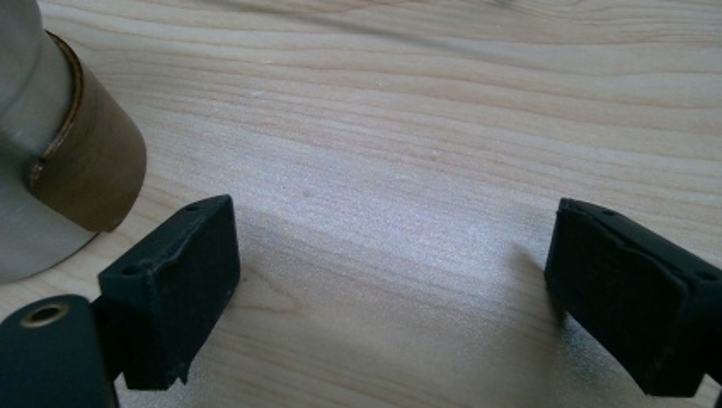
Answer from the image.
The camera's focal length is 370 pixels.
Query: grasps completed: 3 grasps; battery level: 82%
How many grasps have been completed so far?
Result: 3 grasps
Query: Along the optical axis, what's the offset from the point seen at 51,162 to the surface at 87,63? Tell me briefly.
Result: The surface at 87,63 is 53 millimetres farther back.
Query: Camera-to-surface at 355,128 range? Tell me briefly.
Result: Maybe 121 millimetres.
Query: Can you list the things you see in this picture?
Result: I can see two black gripper fingers, a silvery-grey rounded object with a brown band, and a light wood-grain surface.
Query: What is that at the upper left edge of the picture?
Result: It is a rounded, silvery-grey object with a brown band around it, only partly in view.
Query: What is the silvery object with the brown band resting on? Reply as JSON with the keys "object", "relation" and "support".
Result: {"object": "silvery object with a brown band", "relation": "on", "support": "wood-grain surface"}
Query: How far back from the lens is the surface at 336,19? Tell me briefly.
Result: Around 145 millimetres.
